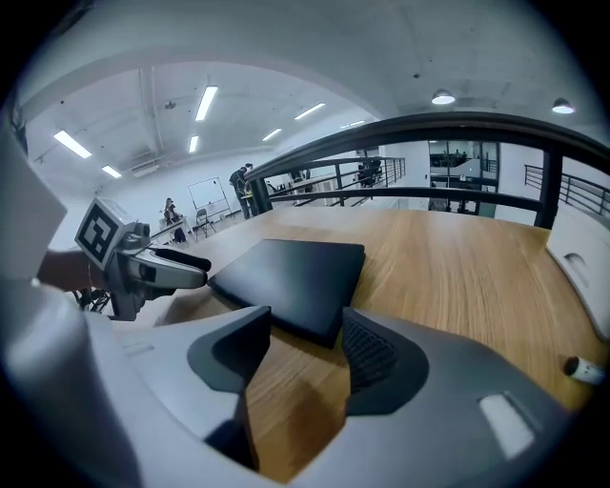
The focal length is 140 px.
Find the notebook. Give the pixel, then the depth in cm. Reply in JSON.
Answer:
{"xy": [285, 276], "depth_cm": 18.4}

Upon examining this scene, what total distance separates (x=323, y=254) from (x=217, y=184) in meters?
6.239

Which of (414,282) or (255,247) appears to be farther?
(255,247)

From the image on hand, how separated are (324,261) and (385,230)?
156 millimetres

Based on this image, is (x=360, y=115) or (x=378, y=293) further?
(x=360, y=115)

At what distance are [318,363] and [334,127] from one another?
6241 millimetres

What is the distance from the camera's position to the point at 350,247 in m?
0.211

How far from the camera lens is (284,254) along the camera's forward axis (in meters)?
0.237

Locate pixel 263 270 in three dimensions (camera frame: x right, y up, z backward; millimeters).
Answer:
(-63, -50, -208)

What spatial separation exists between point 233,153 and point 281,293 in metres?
6.796

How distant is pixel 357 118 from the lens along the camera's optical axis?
12.884 ft

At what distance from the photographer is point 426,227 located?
0.233 meters

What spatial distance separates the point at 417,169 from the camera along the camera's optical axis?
520.5 centimetres

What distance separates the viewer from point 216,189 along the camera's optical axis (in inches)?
195.59

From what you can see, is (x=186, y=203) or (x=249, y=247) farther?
(x=186, y=203)

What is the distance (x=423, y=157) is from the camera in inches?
189.31

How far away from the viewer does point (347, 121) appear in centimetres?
419.1

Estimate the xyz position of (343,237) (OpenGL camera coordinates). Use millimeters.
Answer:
(75, -1, -276)
